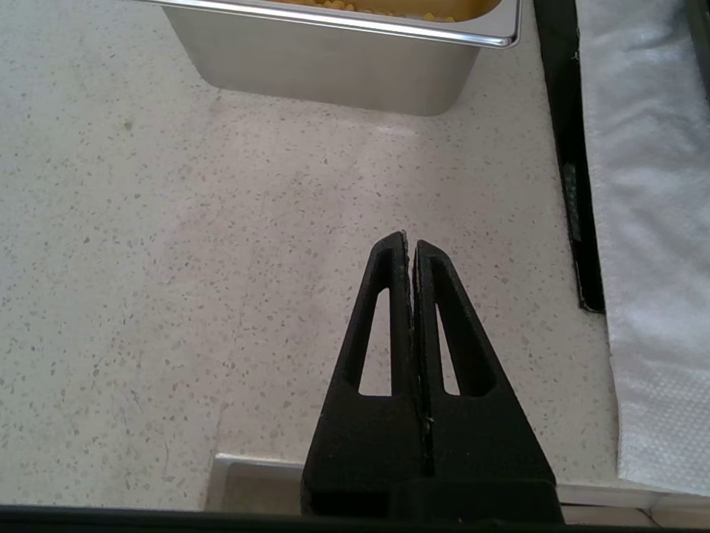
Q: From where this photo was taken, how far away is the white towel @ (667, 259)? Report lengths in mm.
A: 314 mm
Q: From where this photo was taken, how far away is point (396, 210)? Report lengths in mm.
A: 347 mm
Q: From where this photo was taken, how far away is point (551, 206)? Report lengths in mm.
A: 347 mm
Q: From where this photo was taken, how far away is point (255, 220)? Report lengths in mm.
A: 346 mm
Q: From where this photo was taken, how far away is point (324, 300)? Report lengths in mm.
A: 315 mm
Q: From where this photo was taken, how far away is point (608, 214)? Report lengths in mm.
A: 333 mm
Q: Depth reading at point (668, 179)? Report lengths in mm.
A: 343 mm
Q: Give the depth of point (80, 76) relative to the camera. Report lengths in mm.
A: 417 mm
